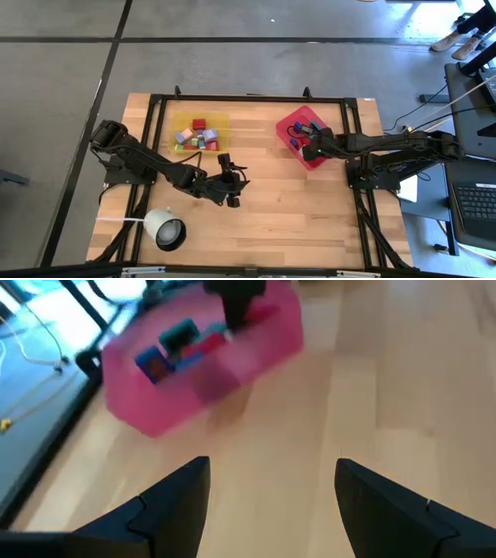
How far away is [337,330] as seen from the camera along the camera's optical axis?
398 millimetres

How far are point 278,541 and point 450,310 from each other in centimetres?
30.4

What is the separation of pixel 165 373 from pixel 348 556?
0.321 meters

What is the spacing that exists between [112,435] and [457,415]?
0.401 metres

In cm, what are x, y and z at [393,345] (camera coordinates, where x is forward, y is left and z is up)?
(35.0, -15.8, 8.0)

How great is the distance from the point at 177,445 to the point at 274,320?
182mm

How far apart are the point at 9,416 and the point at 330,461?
2.922 meters

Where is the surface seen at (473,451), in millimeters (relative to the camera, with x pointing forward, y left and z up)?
(252, -175, -25)

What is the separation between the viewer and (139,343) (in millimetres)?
498

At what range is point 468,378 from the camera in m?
0.292

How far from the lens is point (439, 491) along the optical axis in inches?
9.58

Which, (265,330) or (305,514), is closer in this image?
(305,514)

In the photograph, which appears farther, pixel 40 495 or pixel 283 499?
pixel 40 495

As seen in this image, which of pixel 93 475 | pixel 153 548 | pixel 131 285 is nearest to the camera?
pixel 153 548

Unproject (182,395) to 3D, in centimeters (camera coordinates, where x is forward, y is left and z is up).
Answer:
(37.4, 7.7, 2.7)

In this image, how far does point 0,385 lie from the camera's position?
2.912 meters

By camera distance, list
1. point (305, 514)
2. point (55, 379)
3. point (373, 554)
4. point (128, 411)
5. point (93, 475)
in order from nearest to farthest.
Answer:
point (373, 554) < point (305, 514) < point (128, 411) < point (93, 475) < point (55, 379)

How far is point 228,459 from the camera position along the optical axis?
1.111 feet

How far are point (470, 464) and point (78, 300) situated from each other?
121.05 inches

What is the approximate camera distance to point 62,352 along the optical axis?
2.852 meters

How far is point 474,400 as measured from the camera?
0.907 feet

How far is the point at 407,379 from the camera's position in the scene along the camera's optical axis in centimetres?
31.5

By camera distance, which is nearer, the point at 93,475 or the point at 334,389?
the point at 334,389
